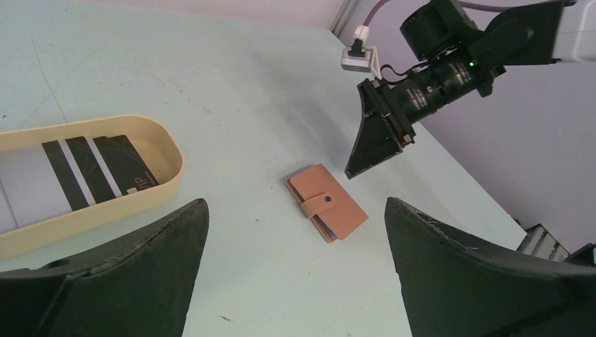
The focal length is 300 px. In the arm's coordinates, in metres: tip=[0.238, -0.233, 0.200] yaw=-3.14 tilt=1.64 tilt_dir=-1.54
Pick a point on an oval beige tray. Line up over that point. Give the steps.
Oval beige tray: pixel (150, 137)
Where the gripper would land: (212, 321)
Error right in the picture: about -0.113 m
Error up in the picture: about 0.178 m
Picture right, in the arm's axes = (cos(yaw), sin(yaw)) = (cos(-3.14), sin(-3.14)) = (-1.000, -0.002)
Picture up, in the arm's axes = (-sin(yaw), cos(yaw)) = (0.002, -1.000)
Move = error right * picture right + error up * picture up = -0.113 * (-1.000, -0.002) + 0.178 * (0.002, -1.000) = (0.113, -0.178) m
Goal = tip + move = (0.238, -0.233) + (0.113, -0.178) = (0.351, -0.411) m
Length of the move = sqrt(0.113^2 + (-0.178)^2) = 0.211 m
Lined up before moving (within 0.02 m)? 0.211 >= 0.02, so no
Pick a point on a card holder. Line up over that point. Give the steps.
Card holder: pixel (332, 210)
Where the gripper would land: (212, 321)
Error right in the picture: about 0.125 m
Error up in the picture: about 0.149 m
Picture right, in the arm's axes = (cos(yaw), sin(yaw)) = (cos(-3.14), sin(-3.14)) = (-1.000, -0.002)
Picture up, in the arm's axes = (-sin(yaw), cos(yaw)) = (0.002, -1.000)
Move = error right * picture right + error up * picture up = 0.125 * (-1.000, -0.002) + 0.149 * (0.002, -1.000) = (-0.125, -0.149) m
Goal = tip + move = (0.238, -0.233) + (-0.125, -0.149) = (0.113, -0.382) m
Length of the move = sqrt((-0.125)^2 + (-0.149)^2) = 0.194 m
Lined up before moving (within 0.02 m)? 0.194 >= 0.02, so no
